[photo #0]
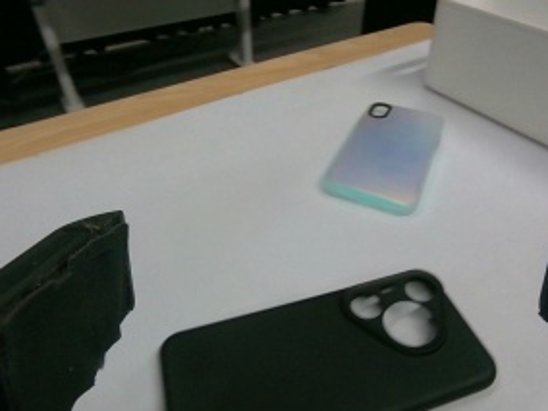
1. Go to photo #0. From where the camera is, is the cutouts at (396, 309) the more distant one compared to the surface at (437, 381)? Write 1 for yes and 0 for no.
1
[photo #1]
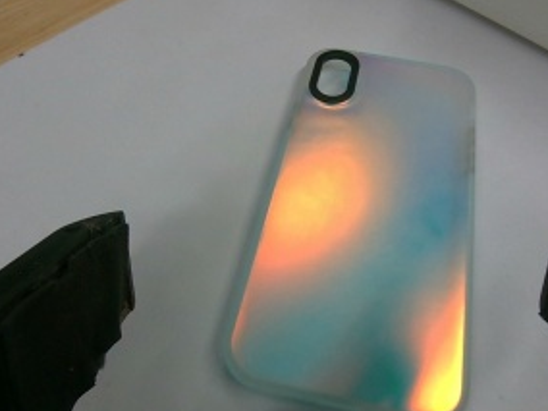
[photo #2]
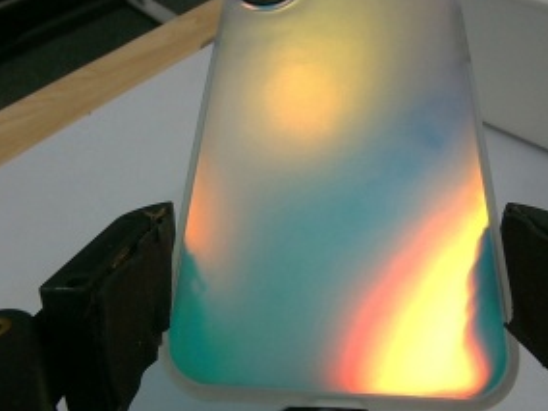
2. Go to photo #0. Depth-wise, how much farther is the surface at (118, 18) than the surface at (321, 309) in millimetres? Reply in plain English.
Around 1350 millimeters, I think.
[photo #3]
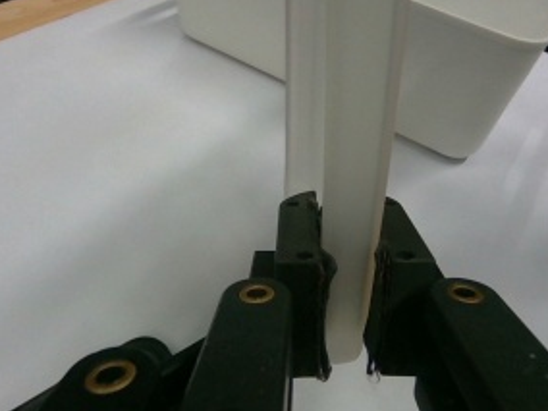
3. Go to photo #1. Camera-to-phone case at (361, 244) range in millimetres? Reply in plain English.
151 millimeters from the camera.
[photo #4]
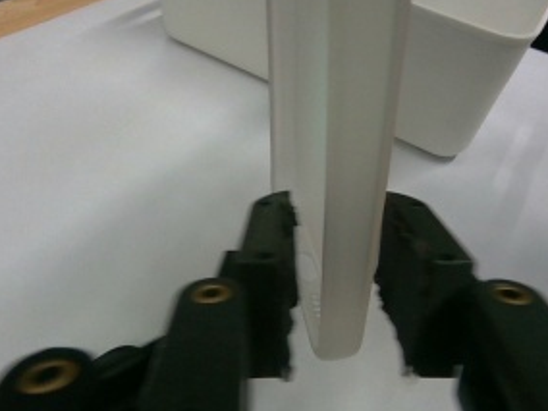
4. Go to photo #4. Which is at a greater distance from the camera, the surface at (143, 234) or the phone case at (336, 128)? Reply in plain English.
The surface at (143, 234) lies farther out.
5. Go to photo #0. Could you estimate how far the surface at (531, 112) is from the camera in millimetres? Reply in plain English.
Close to 361 millimeters.
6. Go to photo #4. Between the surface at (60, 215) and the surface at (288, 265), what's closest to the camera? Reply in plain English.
The surface at (288, 265) is nearer.
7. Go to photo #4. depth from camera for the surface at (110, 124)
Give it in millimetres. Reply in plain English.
Depth: 287 millimeters.
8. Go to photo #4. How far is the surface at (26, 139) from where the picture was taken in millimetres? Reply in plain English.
That's 272 millimeters.
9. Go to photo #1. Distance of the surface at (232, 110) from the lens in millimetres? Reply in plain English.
It's about 183 millimeters away.
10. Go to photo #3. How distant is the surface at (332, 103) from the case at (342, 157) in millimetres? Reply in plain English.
It's about 10 millimeters.
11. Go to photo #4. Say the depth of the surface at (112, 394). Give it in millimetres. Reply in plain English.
64 millimeters.
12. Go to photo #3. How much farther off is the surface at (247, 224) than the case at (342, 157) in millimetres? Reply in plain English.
Around 168 millimeters deeper.
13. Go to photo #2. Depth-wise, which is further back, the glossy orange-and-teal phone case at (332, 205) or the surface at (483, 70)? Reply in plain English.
Probably the surface at (483, 70).
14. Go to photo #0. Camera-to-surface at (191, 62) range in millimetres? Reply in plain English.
Roughly 2008 millimeters.
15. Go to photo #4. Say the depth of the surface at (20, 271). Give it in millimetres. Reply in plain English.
About 210 millimeters.
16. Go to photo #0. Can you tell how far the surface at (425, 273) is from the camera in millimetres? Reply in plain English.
Maybe 245 millimeters.
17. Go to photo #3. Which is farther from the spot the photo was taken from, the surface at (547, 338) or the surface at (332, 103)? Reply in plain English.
The surface at (547, 338) sits farther back.
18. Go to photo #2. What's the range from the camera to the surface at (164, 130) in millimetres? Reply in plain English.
About 319 millimeters from the camera.
